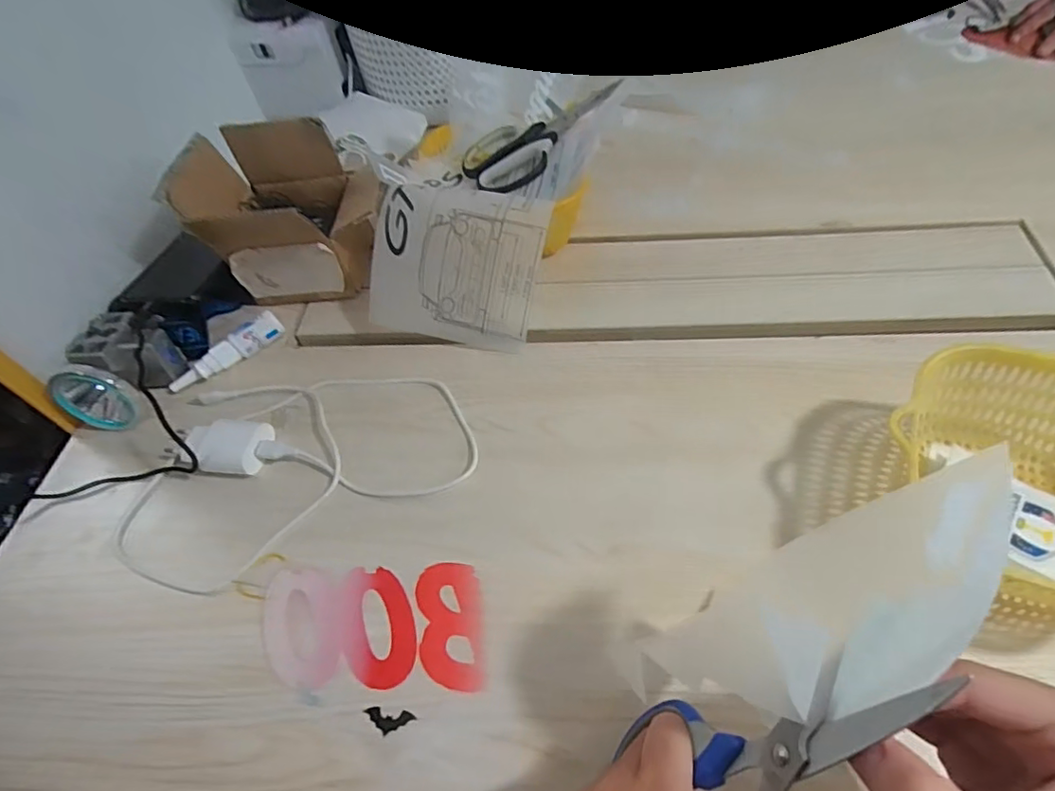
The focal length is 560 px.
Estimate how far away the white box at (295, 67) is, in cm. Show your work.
Opposite edges: (239, 65), (345, 65)
Real size across the view ≈ 13.3 cm
Size in the image = 345 - 239 = 106 px
Depth = focal length × real size / size in the image = 560 × 13.3 / 106 = 70.3 cm
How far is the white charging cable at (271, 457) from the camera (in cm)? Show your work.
Opposite edges: (113, 544), (451, 390)
Real size across the view ≈ 29.1 cm
Size in the image = √((451 - 113)² + (544 - 390)²) = 371 px
Depth = focal length × real size / size in the image = 560 × 29.1 / 371 = 43.9 cm
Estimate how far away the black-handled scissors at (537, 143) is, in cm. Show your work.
Opposite edges: (462, 158), (615, 93)
Real size across the view ≈ 16.6 cm
Size in the image = √((615 - 462)² + (158 - 93)²) = 166 px
Depth = focal length × real size / size in the image = 560 × 16.6 / 166 = 56.0 cm
